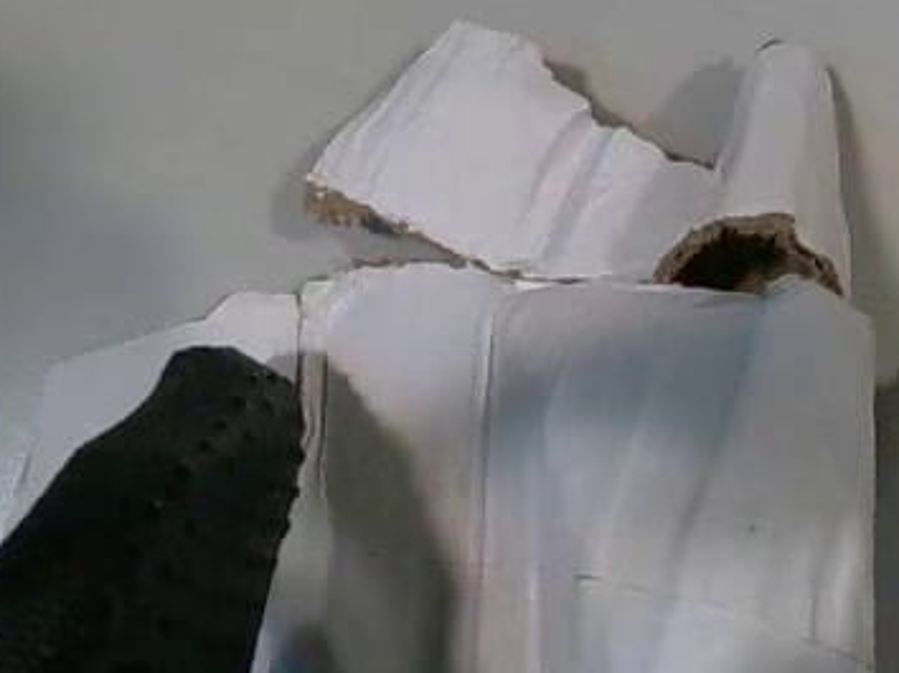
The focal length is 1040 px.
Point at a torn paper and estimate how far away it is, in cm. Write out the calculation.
Pixel: (478, 156)
Edges: (331, 139), (837, 172)
Span in pixels = √((837 − 331)² + (172 − 139)²) = 507 px
True span ≈ 5.2 cm
Depth = focal length × true span ÷ span in pixels = 1040 × 5.2 ÷ 507 = 10.7 cm
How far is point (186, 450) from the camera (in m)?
0.08
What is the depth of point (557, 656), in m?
0.08
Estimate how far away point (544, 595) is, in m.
0.08
